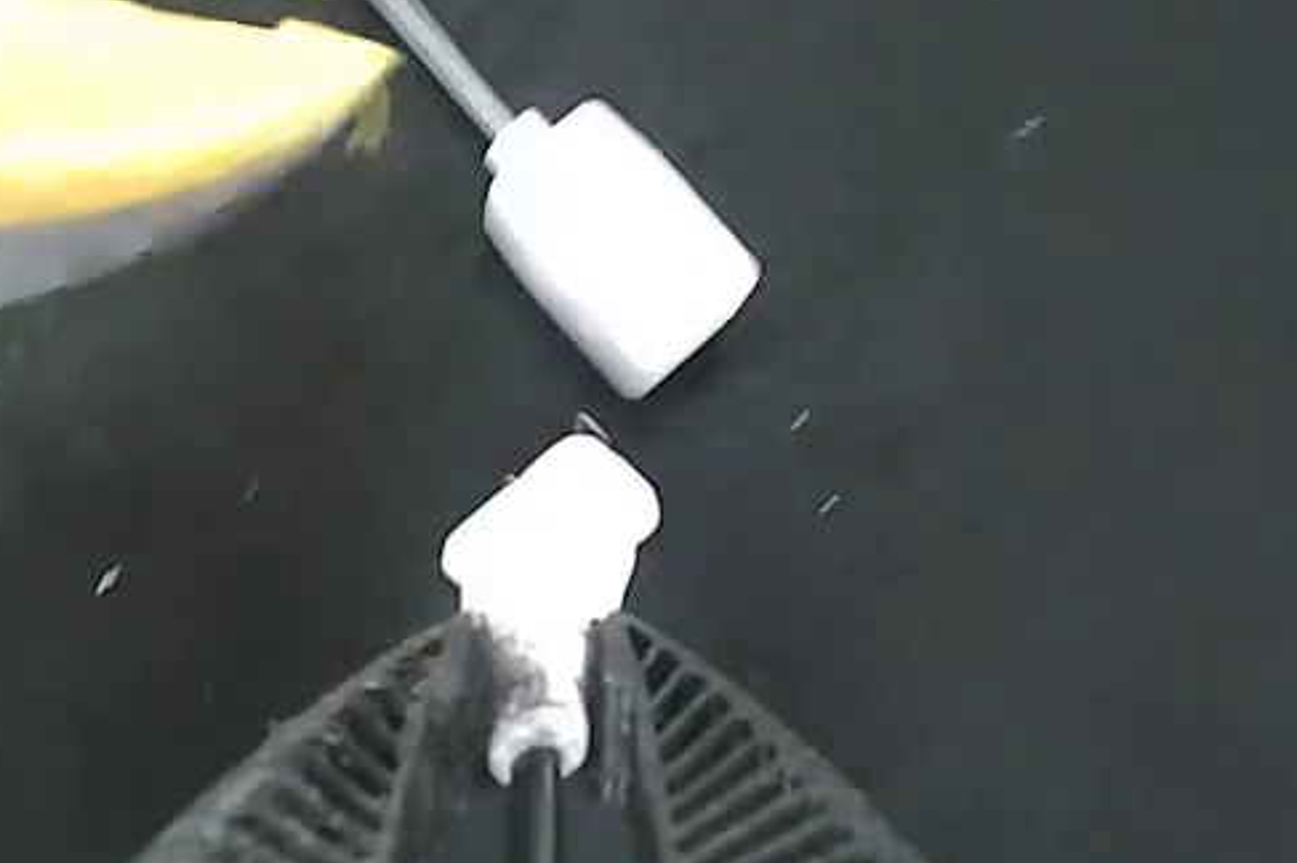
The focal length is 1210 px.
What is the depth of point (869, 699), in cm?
24.9
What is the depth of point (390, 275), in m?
0.24
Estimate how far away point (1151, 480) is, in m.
0.27
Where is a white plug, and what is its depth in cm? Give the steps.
Location: (595, 219)
Edge pixels: (508, 123), (702, 343)
Size in pixels = sqrt((702 - 508)^2 + (343 - 123)^2) = 293 px
True size ≈ 6.1 cm
Distance = focal length * true size / size in pixels = 1210 * 6.1 / 293 = 25.2 cm
